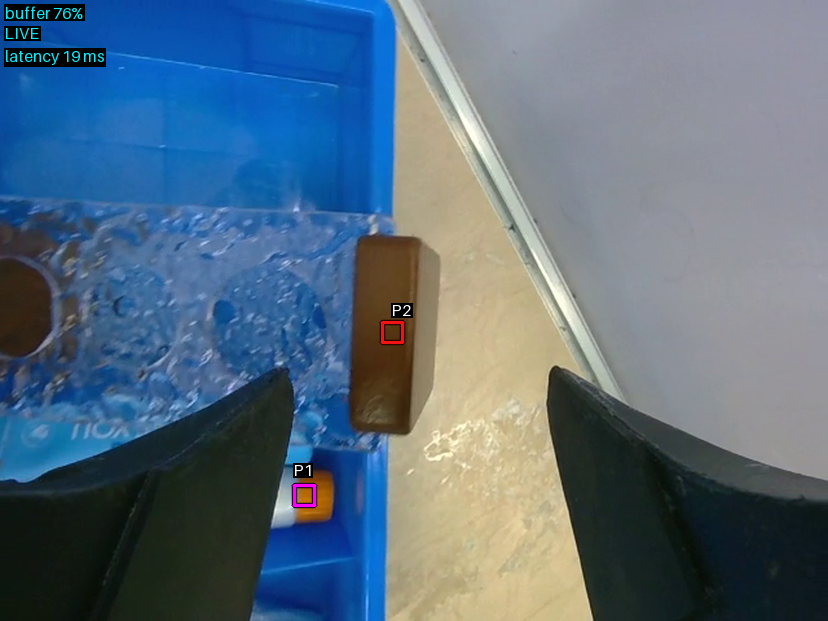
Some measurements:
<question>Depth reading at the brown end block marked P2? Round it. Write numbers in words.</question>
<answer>Six inches.</answer>
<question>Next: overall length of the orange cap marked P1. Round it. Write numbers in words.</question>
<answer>One inch.</answer>
